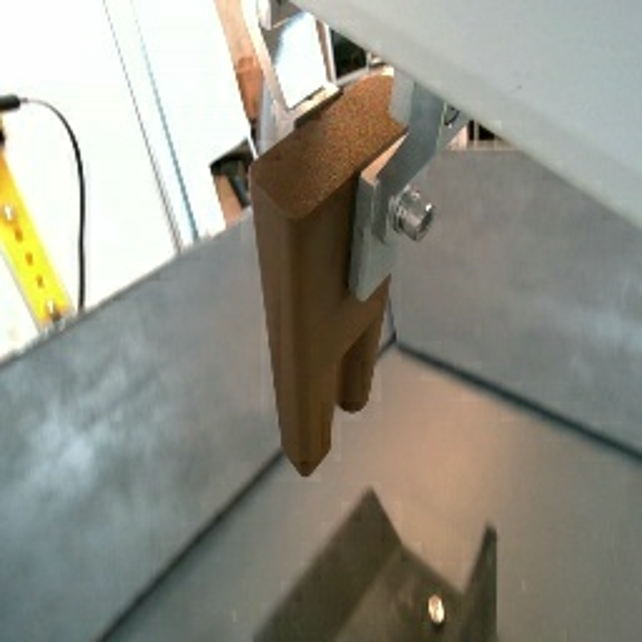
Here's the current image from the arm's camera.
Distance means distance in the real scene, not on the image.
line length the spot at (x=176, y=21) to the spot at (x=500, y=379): 497 millimetres
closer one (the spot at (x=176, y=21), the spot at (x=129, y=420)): The spot at (x=129, y=420)
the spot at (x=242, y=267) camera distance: 470 millimetres
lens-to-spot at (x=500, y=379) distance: 403 millimetres
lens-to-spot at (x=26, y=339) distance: 421 millimetres
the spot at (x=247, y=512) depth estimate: 377 millimetres
